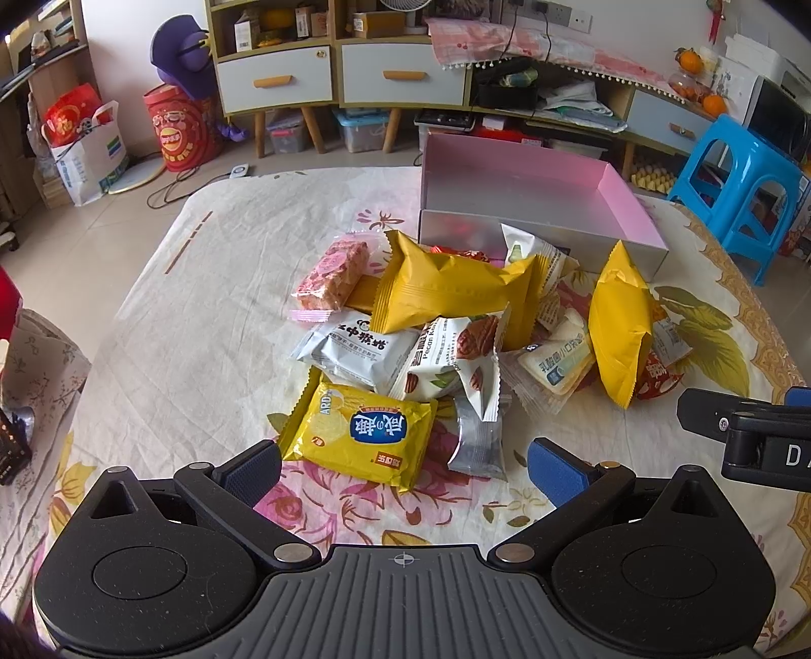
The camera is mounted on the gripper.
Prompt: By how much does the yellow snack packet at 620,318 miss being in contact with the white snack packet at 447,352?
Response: ~6.1 centimetres

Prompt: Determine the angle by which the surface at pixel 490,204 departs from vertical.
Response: ~89°

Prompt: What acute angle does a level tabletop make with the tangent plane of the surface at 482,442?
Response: ~9°

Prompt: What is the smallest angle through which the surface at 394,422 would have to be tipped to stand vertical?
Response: ~87°

